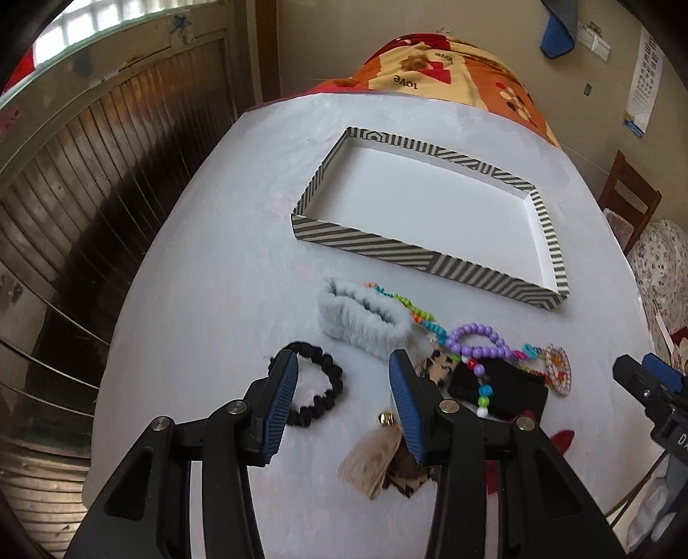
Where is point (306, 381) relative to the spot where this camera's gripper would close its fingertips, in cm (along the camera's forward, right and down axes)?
(7.8, -3.1, 4.3)

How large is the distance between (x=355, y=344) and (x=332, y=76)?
817mm

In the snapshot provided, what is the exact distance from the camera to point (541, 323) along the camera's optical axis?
0.813 ft

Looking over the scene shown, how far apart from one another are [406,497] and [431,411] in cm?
15.7

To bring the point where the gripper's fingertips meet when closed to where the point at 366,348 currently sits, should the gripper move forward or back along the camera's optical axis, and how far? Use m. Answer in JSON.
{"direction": "forward", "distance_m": 0.085}

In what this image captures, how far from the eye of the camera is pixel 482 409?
173mm

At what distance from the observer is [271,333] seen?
0.228m

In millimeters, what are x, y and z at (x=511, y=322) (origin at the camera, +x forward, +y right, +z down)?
(247, 184, 38)

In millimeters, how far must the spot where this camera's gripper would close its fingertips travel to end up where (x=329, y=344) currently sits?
98

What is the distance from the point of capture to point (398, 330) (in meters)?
0.188

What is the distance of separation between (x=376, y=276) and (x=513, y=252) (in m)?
0.200

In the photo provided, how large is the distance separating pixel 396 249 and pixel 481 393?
15.4 centimetres

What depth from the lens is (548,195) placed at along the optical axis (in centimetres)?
38.8

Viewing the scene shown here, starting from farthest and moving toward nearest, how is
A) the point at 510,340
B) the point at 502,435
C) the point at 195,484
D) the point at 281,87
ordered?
the point at 281,87 > the point at 510,340 > the point at 195,484 > the point at 502,435

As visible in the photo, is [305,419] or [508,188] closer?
[305,419]

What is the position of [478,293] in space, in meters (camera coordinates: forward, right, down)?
(0.263, 0.147, 0.005)

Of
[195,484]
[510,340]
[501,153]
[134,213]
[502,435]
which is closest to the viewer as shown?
[502,435]

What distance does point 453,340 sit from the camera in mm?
209

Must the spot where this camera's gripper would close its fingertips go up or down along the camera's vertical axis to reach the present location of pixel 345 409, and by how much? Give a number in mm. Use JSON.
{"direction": "down", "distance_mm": 64}

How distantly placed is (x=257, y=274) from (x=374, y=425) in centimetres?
18.1

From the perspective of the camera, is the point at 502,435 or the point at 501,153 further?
the point at 501,153

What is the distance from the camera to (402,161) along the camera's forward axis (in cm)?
37.8

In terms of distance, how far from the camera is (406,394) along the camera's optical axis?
0.089 m

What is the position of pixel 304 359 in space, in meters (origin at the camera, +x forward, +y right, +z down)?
(0.218, -0.034, 0.061)

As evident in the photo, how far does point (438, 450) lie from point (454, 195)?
36.2 cm

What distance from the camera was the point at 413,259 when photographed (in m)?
0.258
